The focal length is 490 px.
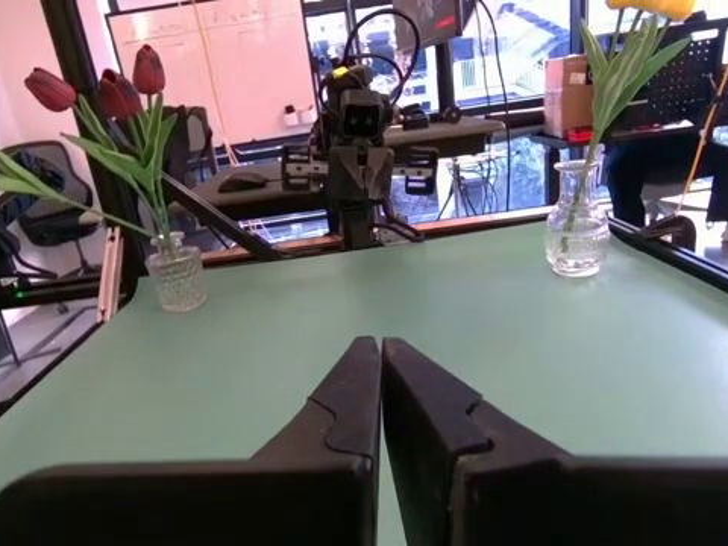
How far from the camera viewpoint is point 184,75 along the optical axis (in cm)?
306.4

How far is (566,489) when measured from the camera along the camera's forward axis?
38 millimetres

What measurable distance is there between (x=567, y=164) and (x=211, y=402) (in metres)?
0.480

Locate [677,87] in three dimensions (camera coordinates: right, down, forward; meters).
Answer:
(1.341, -0.798, 2.156)

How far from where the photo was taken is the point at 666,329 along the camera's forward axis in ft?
1.539

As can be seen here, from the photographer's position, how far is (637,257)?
0.640 metres

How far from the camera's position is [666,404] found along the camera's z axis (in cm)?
37.2

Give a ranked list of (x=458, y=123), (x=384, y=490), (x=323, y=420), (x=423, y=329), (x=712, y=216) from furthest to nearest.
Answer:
1. (x=712, y=216)
2. (x=458, y=123)
3. (x=423, y=329)
4. (x=384, y=490)
5. (x=323, y=420)

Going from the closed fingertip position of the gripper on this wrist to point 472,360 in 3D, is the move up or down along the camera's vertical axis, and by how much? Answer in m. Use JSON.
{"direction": "down", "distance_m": 0.062}

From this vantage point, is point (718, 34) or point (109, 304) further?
point (718, 34)

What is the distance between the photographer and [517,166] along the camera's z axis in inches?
121.97

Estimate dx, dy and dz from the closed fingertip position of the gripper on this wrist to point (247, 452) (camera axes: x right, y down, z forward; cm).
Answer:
(-9.4, 11.8, 26.0)

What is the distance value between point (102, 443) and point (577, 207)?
0.556m

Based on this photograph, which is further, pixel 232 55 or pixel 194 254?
pixel 232 55

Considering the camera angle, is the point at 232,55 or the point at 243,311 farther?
the point at 232,55

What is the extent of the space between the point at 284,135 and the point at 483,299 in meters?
2.911

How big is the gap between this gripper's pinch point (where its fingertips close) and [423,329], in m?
0.422

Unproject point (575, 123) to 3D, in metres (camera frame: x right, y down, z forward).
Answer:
(0.969, -0.687, 2.296)

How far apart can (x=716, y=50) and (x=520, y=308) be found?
226.6 centimetres

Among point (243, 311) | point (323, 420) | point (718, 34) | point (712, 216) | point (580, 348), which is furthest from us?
point (712, 216)

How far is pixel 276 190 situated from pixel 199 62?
2.373m

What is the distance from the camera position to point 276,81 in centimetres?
313.6

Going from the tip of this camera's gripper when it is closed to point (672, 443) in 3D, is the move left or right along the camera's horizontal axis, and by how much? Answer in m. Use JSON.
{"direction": "right", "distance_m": 0.199}

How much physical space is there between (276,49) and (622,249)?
114.59 inches

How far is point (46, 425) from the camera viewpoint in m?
0.434

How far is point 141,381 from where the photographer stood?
1.615 feet

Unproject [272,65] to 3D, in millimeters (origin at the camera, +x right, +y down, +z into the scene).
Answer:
(-588, -1321, 3103)
